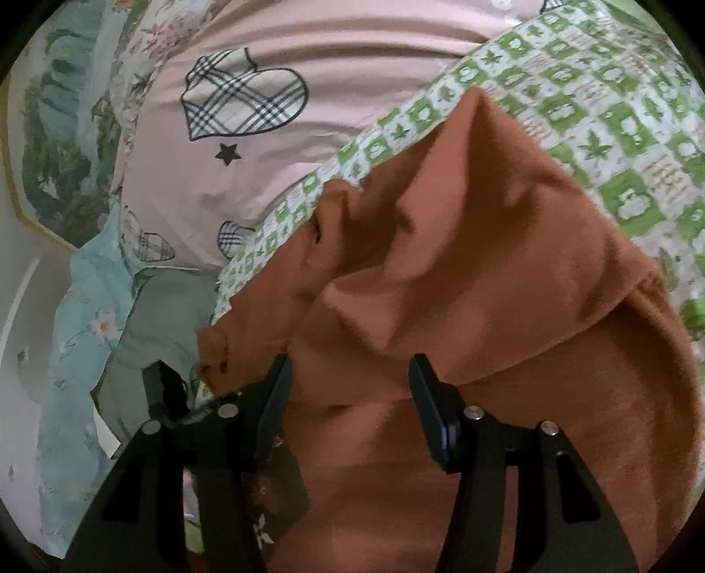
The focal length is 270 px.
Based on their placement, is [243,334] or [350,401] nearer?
[350,401]

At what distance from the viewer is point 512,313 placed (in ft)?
0.44

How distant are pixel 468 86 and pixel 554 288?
258mm

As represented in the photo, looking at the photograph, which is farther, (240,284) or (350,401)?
(240,284)

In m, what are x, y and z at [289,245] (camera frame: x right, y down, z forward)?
(-0.087, -0.066, 0.379)

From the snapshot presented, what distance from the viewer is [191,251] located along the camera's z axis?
0.57m

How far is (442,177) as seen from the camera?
169mm

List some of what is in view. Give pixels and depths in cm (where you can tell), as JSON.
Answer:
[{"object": "grey-green garment", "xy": [163, 318], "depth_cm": 57.6}, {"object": "light blue floral sheet", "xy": [75, 353]}, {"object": "sweater", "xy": [463, 287]}]

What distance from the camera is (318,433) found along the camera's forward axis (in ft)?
0.76

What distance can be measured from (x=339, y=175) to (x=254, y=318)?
24.9 centimetres

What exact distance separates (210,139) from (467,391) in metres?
0.47

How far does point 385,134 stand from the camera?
313 mm

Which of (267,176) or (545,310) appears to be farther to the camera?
(267,176)

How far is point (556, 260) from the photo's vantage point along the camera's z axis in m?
0.12

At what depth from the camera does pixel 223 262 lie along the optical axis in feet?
2.02

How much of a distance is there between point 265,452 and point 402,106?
378 millimetres

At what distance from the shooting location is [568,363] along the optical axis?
10.3 centimetres

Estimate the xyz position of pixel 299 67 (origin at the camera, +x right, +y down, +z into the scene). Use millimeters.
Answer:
(-66, -298, 266)
